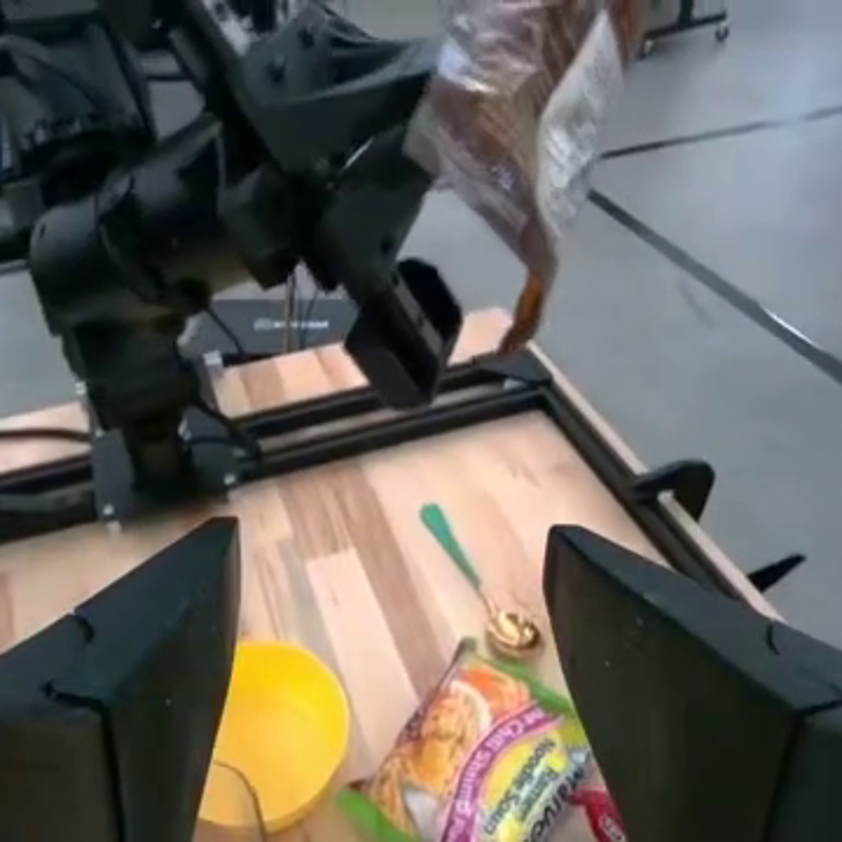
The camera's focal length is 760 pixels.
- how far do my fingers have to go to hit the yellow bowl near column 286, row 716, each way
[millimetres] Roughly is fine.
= 36 to the left, 295 down and 297 forward
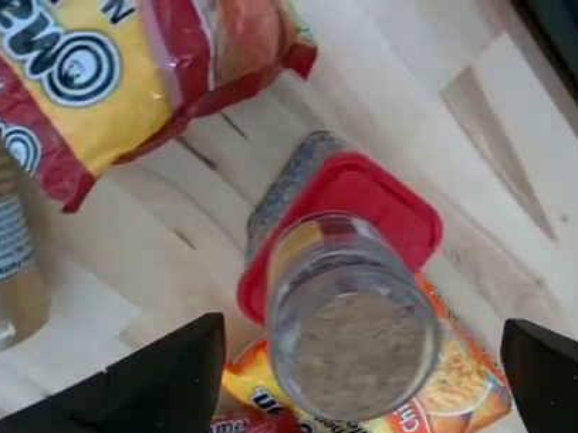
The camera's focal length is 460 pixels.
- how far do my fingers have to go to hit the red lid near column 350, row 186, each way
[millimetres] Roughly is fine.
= 2 to the left, 26 up and 46 forward
